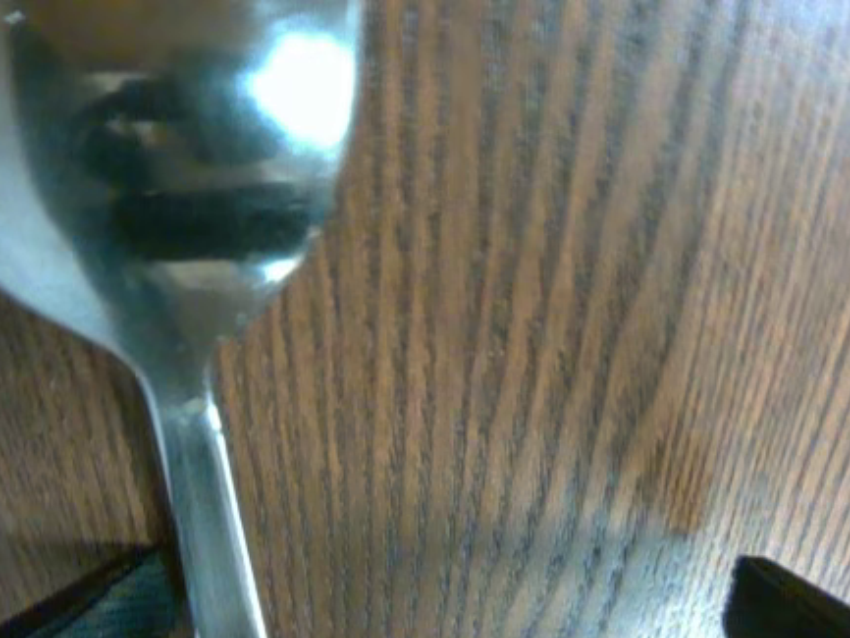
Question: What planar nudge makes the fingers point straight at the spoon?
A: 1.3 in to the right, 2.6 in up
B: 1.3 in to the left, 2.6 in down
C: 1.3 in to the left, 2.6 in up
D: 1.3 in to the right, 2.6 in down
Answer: C

